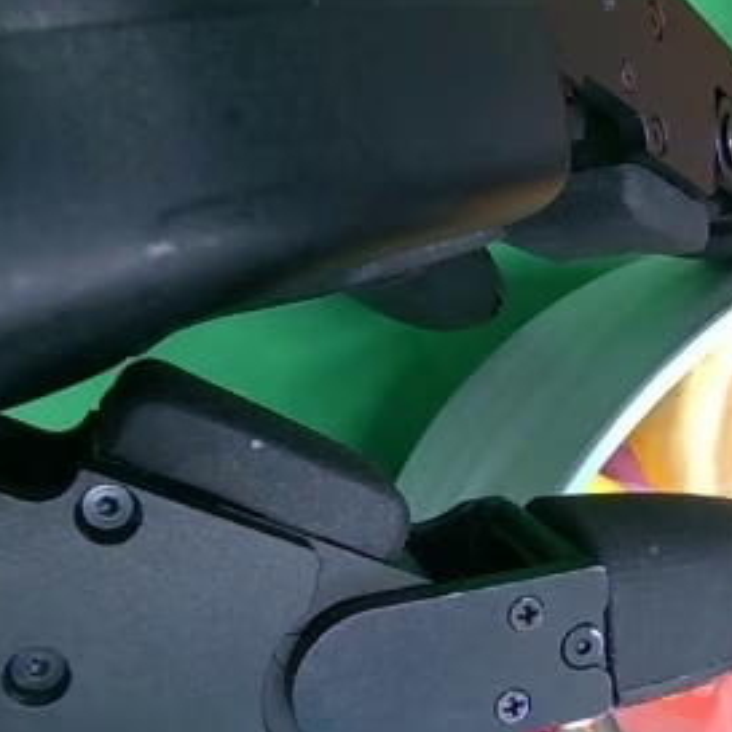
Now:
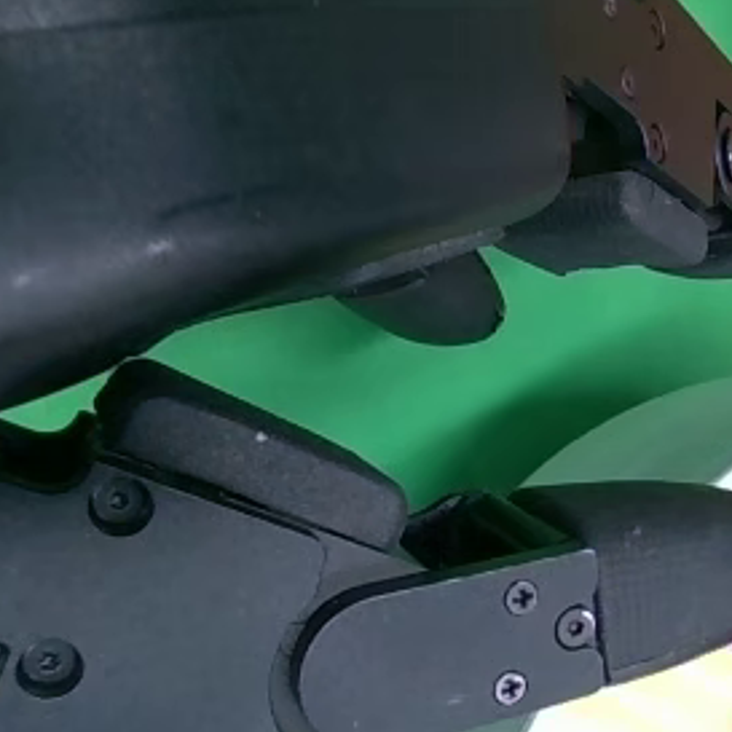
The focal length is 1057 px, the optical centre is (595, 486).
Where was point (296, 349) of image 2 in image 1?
hidden
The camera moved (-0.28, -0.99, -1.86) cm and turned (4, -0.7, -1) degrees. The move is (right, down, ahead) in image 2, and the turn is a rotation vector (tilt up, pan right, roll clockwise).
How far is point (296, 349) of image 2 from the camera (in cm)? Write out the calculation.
In image 1: hidden, so can't triangulate
Estimated depth ≈ 22.6 cm
